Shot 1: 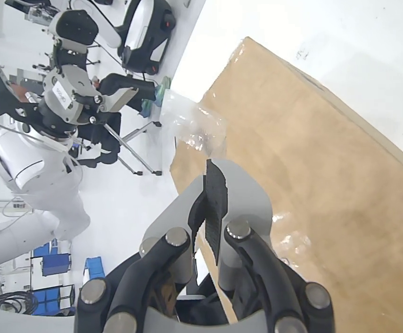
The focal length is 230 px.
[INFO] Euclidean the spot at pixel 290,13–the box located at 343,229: 41.0 cm
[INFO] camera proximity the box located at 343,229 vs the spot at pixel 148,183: the box located at 343,229
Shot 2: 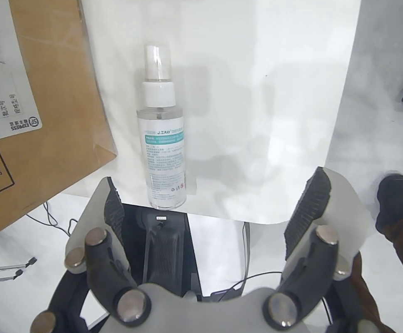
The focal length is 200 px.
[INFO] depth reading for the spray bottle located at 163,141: 16.9 cm
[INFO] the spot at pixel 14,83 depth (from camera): 13.2 cm
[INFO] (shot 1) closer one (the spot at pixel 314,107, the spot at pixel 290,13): the spot at pixel 314,107
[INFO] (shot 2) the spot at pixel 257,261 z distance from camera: 99.1 cm
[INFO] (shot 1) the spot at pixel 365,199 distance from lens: 15.0 cm
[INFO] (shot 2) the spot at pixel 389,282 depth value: 84.6 cm
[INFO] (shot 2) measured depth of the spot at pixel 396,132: 62.3 cm
